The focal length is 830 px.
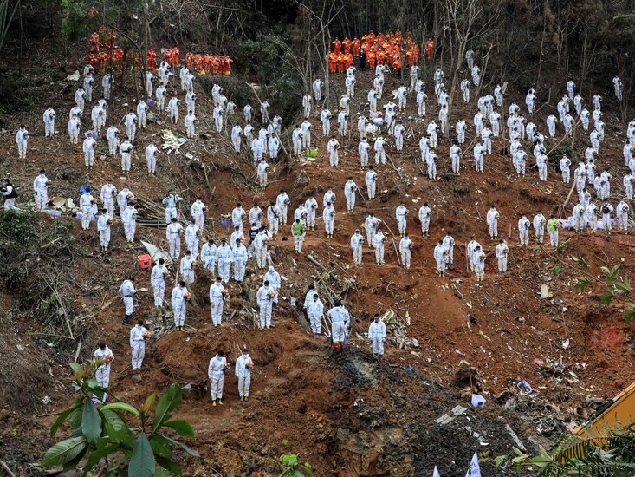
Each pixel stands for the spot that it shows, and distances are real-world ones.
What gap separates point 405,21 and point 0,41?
16.5 metres

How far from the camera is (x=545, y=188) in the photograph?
25136mm

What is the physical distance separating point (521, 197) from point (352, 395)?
473 inches

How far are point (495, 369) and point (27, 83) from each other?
60.6 ft

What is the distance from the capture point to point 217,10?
34.1 m

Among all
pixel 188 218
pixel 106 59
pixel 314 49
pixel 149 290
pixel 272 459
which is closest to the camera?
pixel 272 459

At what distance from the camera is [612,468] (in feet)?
16.2

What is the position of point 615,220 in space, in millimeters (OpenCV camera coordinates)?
(8561, -510, 23826)

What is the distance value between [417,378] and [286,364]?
8.23 feet

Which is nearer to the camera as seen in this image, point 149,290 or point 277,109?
point 149,290

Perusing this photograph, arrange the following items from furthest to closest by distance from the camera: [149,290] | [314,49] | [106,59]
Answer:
[314,49], [106,59], [149,290]

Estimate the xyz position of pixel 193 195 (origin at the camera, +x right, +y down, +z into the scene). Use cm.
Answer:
(-351, -122, 2349)

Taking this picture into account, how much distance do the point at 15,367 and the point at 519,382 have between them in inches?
384

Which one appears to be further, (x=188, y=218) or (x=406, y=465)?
(x=188, y=218)

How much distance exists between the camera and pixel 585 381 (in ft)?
57.1

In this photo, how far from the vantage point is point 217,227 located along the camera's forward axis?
2186 centimetres

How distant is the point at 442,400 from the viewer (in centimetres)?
1529

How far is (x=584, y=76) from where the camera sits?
33048 millimetres

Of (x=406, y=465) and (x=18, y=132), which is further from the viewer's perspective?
(x=18, y=132)

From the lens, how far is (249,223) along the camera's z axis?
21638 mm

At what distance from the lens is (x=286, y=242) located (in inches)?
806

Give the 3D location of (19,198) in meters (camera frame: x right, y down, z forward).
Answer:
(-7.21, -0.97, 20.04)

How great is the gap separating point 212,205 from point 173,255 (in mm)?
5800
